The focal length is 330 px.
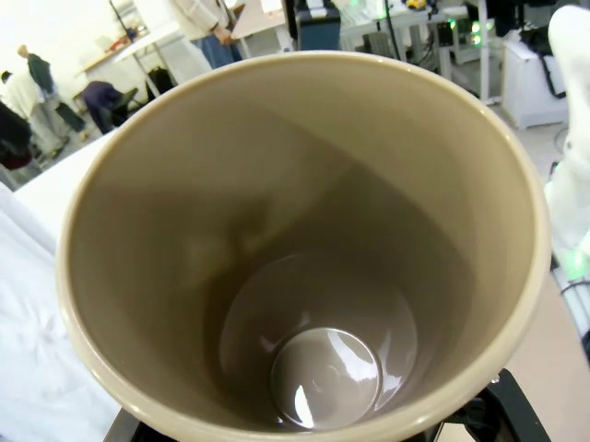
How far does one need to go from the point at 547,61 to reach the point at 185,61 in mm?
3240

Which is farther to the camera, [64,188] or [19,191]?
[19,191]

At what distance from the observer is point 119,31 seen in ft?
12.75

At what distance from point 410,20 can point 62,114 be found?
14.434 ft

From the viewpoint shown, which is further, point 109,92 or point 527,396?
point 109,92

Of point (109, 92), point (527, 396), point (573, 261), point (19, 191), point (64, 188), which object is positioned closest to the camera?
point (527, 396)

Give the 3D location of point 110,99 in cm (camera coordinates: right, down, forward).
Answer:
(-188.1, -129.0, 292.6)

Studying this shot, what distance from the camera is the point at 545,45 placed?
1.26 meters

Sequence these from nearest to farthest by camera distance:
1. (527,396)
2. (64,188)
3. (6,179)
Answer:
(527,396) < (64,188) < (6,179)

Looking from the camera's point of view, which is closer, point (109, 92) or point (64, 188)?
point (64, 188)

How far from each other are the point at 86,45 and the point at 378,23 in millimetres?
4616

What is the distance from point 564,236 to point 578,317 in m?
0.15

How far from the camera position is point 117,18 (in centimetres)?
369.6

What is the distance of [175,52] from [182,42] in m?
0.14

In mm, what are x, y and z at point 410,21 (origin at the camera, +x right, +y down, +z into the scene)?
(608, -1062, 1451)

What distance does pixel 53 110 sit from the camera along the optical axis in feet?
11.77

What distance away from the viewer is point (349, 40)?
1.56 metres

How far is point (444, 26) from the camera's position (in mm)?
1431

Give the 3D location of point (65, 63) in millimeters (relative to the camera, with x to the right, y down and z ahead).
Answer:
(-3560, -2543, 3948)

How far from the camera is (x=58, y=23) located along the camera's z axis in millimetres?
3441

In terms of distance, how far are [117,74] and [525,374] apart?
13.689 ft

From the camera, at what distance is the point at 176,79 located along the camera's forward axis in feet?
10.84

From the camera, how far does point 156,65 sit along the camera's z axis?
3221 mm
